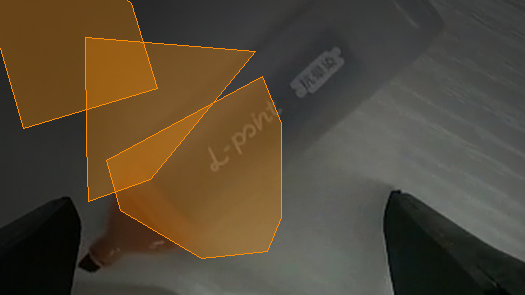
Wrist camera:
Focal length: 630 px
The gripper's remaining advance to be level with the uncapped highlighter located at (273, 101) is 2 cm.
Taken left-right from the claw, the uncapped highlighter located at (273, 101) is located 1 cm to the right.
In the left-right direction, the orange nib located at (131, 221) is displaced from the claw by 2 cm to the left.
